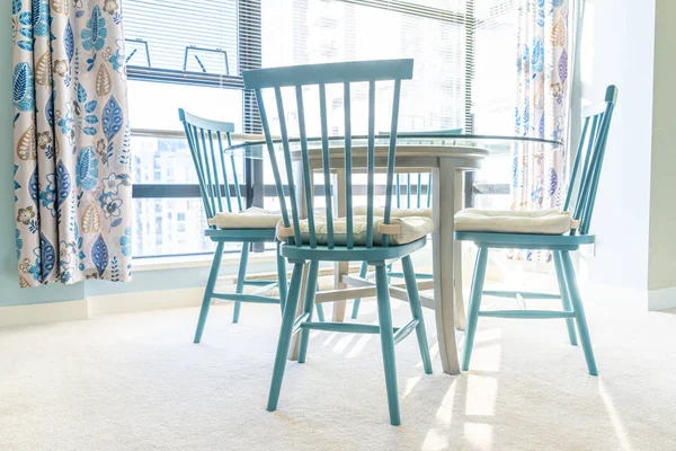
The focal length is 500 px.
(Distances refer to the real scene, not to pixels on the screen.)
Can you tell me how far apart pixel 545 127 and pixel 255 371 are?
2.41 meters

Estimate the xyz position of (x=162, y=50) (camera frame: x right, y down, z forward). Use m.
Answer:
(-0.98, -0.98, 2.81)

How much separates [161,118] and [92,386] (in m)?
1.69

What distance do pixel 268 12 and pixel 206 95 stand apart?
0.65 meters

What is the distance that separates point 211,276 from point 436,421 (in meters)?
1.12

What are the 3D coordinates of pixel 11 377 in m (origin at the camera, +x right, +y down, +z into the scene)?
(-1.09, 0.51, 1.67)

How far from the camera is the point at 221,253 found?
2066 mm

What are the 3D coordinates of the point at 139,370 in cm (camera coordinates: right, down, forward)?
(-69, 50, 174)

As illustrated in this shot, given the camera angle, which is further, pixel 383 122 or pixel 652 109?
pixel 383 122

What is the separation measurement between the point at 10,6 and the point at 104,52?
43 centimetres

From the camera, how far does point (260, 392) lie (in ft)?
4.99

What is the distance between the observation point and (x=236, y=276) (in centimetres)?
287

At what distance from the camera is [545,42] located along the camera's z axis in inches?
123

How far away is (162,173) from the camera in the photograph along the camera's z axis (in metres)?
2.88

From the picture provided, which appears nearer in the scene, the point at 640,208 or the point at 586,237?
the point at 586,237

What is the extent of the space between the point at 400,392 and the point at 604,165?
2111 mm

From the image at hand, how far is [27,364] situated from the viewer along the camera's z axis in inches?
70.7

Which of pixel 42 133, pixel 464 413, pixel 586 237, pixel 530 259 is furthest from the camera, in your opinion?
pixel 530 259

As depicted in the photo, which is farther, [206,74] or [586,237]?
[206,74]

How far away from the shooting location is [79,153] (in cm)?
236

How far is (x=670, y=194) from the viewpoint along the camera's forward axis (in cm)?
270

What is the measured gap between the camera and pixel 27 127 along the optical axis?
221 cm

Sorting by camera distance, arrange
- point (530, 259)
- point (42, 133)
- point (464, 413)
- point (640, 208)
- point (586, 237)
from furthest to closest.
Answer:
point (530, 259) > point (640, 208) > point (42, 133) > point (586, 237) > point (464, 413)
